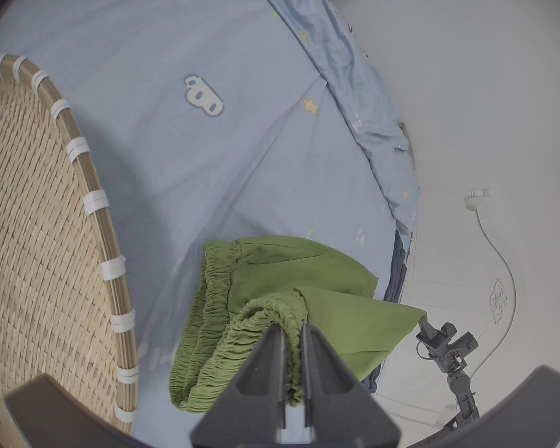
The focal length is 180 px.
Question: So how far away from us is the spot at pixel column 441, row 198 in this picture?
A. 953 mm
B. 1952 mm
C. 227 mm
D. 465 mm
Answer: A.

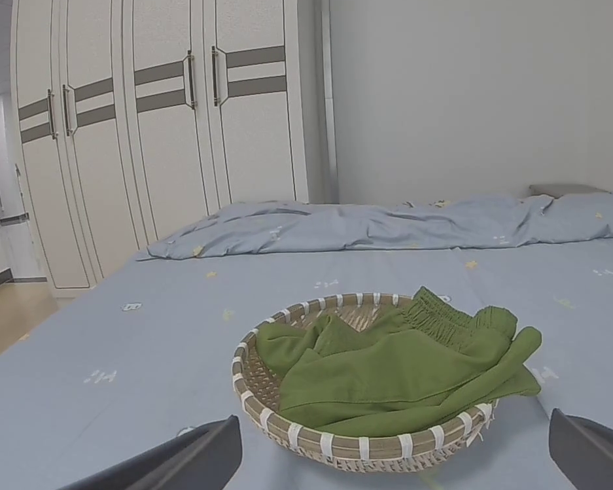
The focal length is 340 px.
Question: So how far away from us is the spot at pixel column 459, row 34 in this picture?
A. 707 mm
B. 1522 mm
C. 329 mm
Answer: B.

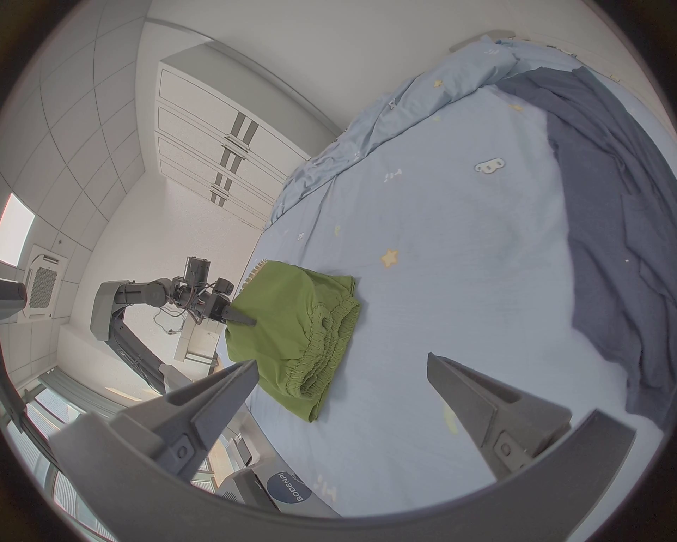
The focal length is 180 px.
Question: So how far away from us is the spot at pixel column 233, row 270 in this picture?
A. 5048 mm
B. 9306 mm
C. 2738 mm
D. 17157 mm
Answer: C.

